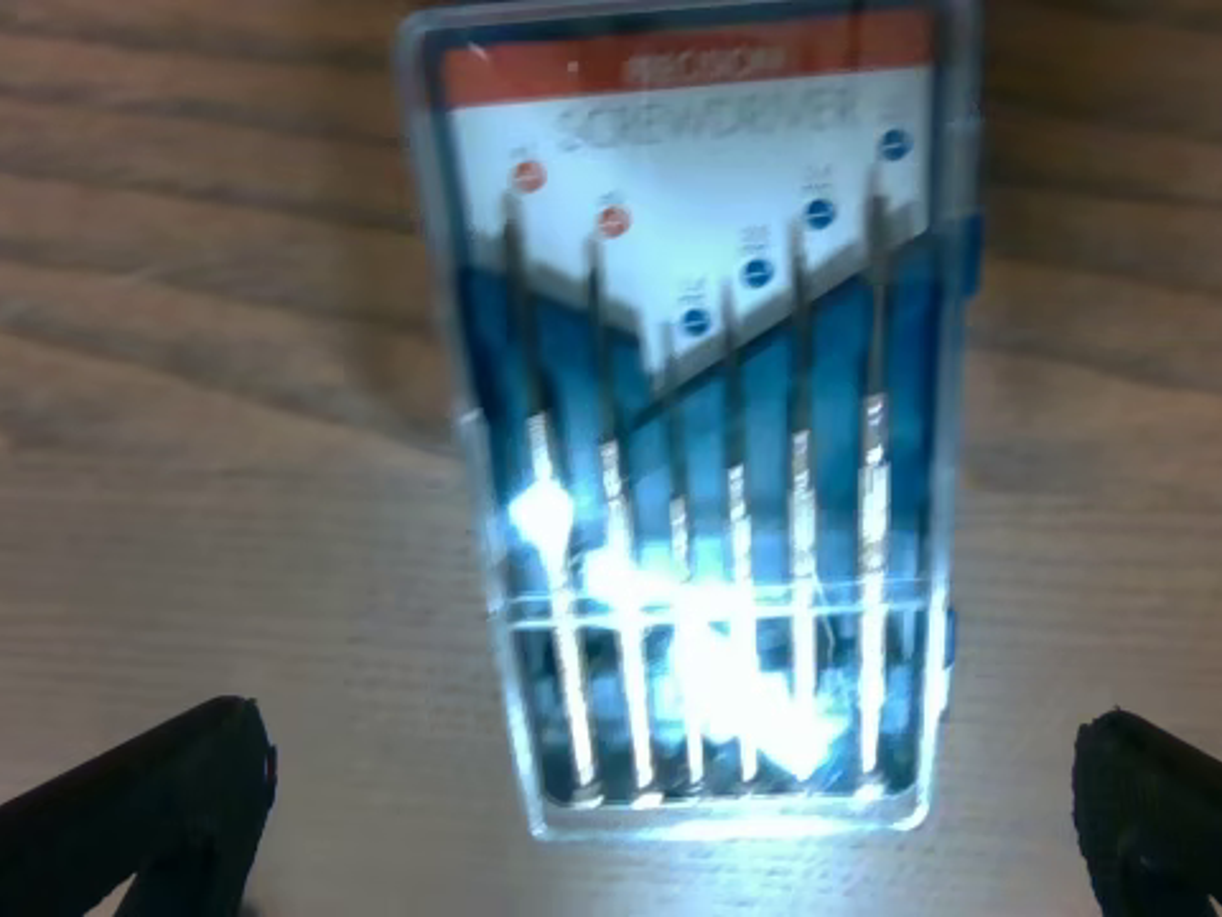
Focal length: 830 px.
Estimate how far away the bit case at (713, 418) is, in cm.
12.2
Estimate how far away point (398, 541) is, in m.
0.14
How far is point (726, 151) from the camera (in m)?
0.11
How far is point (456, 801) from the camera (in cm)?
16.4
